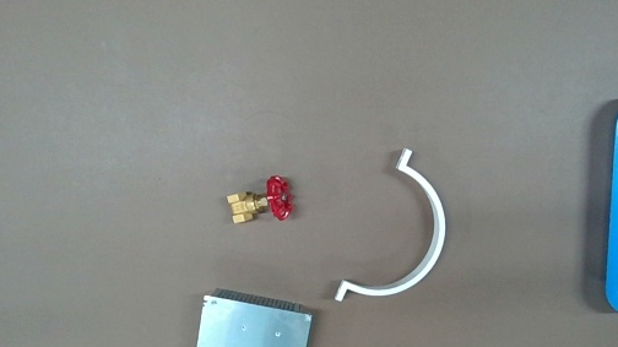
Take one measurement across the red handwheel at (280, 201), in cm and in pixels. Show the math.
Real size ≈ 5.0 cm
Edges: (274, 175), (285, 218)
Size in the image = √((285 - 274)² + (218 - 175)²) = 44 px
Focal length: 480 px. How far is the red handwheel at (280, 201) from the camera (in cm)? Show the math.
Distance = focal length × real size / size in the image = 480 × 5.0 / 44 = 54.5 cm
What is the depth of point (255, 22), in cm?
54.6
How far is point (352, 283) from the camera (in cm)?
59.9
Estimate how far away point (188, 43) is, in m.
0.550
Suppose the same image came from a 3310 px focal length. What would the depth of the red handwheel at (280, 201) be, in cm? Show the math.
Distance = focal length × real size / size in the image = 3310 × 5.0 / 44 = 376.1 cm
